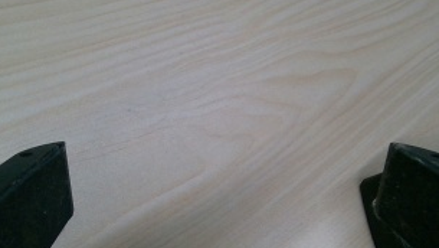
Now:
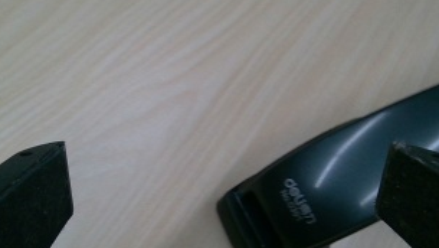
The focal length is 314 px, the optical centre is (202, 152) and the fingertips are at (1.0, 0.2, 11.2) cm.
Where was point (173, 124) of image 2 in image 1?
[331, 94]
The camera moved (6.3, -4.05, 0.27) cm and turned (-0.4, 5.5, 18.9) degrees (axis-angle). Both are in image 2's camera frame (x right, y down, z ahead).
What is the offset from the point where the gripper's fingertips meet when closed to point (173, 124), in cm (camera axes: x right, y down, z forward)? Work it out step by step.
Same point in image 1: (331, 94)
Lens distortion: small
With the camera's turn undone = (331, 94) rotated by (0.4, -5.5, -18.9) degrees = (273, 61)
Parallax in x = 273 - 173 = 100 px
Pixels from centre = 273 - 202 = 71 px
Depth = (focal length * move right - pixels from centre * move ahead) / parallax = (314 * 6.3 - 71 * 0.27) / 100 = (1978.2 - 19.17) / 100 = 1959.03 / 100 = 19.6 cm
Right of the camera = (x - centre x) * depth / focal length = (173 - 202) * 19.6 / 314 = -1.8 cm
Down from the camera = (y - centre y) * depth / focal length = (124 - 152) * 19.6 / 314 = -1.7 cm
From the fingertips = (right, down, depth) - fingertips = (-1.8, -1.7, 19.6) - (1.0, 0.2, 11.2) = (-2.8, -1.9, 8.4) cm
Between the fingers? no
